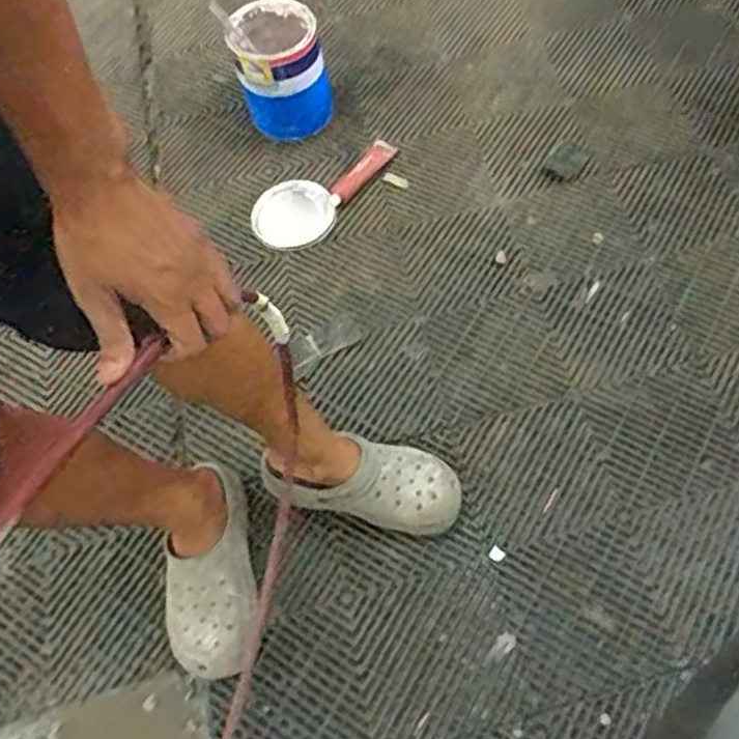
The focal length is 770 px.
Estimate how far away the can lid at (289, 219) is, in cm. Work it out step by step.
Opposite edges: (250, 214), (337, 214)
Physical span ~ 15.9 cm
Span in the image = 337 - 250 = 87 px
Distance = focal length * physical span / span in the image = 770 * 15.9 / 87 = 140.7 cm
